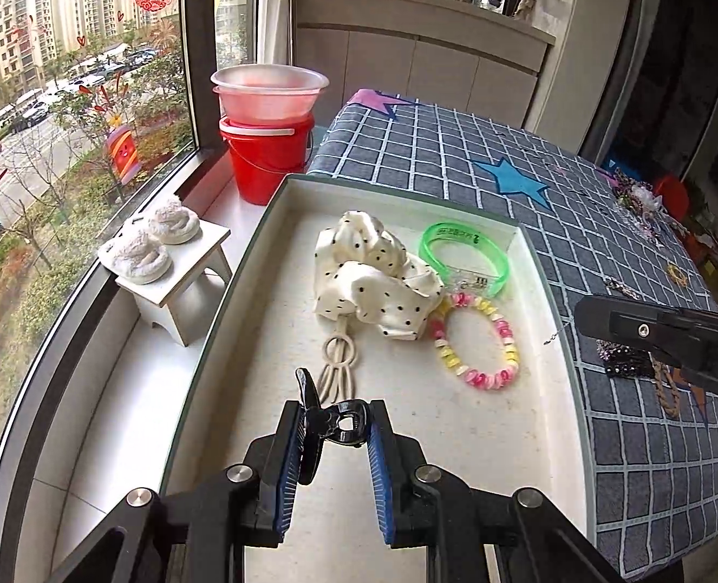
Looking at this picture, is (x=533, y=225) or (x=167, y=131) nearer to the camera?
(x=533, y=225)

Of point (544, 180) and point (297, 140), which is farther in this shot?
point (297, 140)

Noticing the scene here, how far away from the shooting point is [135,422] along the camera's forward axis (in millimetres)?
638

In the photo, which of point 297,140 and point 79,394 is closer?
point 79,394

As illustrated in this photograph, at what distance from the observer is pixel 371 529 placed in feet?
0.435

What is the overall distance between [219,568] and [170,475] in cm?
8.8

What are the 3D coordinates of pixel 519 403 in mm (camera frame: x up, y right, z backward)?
(-70, 106, -191)

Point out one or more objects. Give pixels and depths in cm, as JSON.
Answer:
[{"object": "tray", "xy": [235, 301], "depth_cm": 18.3}, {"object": "black clip", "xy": [332, 423], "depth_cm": 11.4}]

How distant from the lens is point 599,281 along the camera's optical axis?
0.303 meters

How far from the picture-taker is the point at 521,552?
5.0 cm

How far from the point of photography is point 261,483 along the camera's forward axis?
7.3 centimetres

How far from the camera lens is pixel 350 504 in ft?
0.459

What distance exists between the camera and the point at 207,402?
14.5 centimetres

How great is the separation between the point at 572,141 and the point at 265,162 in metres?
1.395

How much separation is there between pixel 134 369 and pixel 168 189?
59.3 cm

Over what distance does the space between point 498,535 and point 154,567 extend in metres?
0.081

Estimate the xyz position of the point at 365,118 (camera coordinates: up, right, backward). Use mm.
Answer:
(273, 14, -476)

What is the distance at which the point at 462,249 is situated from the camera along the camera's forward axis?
28.2 centimetres
